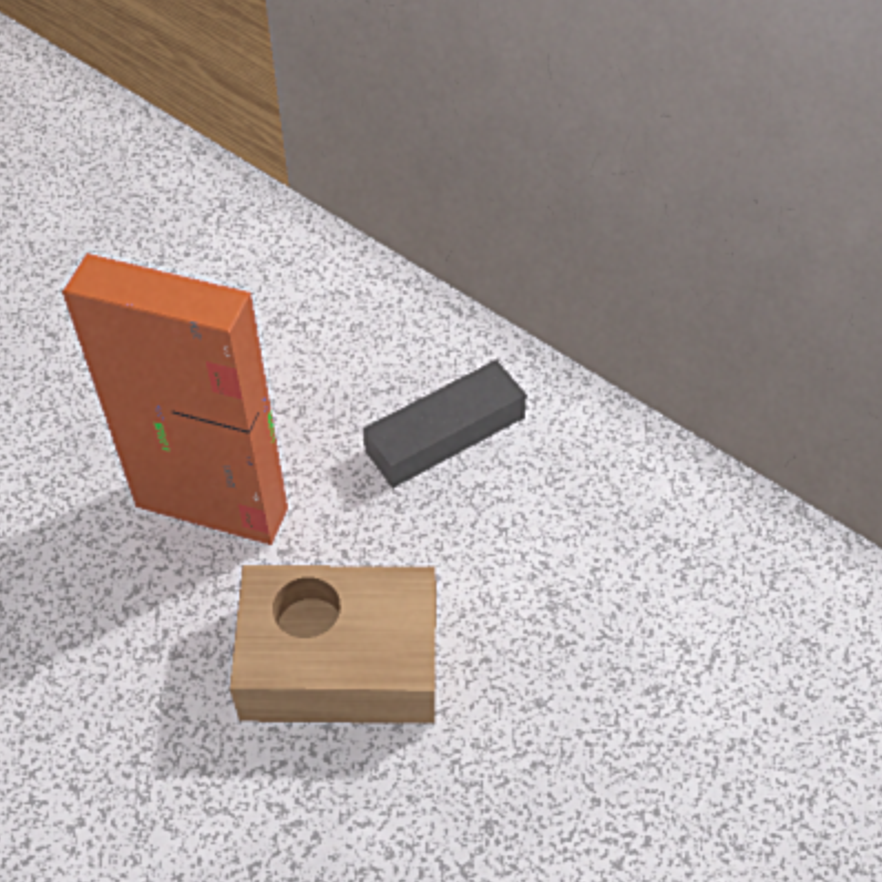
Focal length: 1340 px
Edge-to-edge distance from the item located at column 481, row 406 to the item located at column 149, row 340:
5.2 centimetres
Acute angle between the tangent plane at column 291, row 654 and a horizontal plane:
0 deg
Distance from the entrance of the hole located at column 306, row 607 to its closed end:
2.1 centimetres
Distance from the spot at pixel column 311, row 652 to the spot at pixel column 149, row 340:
16.0 centimetres
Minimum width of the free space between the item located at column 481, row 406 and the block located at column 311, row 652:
6.7 centimetres
